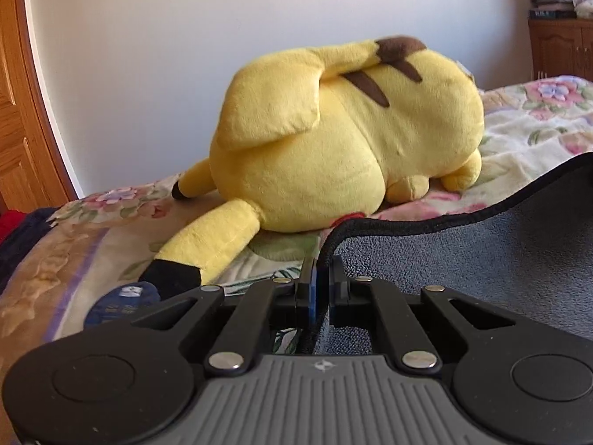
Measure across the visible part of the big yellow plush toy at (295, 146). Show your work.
Actual size ~ 21.4 cm
Opposite edges: (263, 56), (325, 227)
Apparent size = sqrt((325 - 263)**2 + (227 - 56)**2) = 182 px
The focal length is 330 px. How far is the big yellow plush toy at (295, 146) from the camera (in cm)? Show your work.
Depth = focal length * actual size / apparent size = 330 * 21.4 / 182 = 38.8 cm
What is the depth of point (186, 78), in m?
1.22
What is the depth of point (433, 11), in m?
1.26
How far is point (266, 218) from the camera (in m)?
0.36
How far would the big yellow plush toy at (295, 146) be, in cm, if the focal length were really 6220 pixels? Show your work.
Depth = focal length * actual size / apparent size = 6220 * 21.4 / 182 = 731.4 cm
